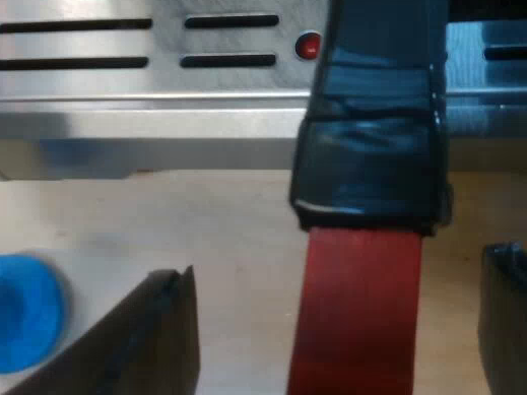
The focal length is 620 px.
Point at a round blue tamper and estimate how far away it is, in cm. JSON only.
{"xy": [21, 314], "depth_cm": 25.7}
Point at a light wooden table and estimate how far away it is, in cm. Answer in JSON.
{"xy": [113, 212], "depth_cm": 28.4}
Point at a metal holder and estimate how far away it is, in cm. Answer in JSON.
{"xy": [382, 112], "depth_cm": 10.4}
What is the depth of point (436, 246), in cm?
25.7
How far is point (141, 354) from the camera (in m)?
0.090
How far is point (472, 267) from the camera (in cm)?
25.3
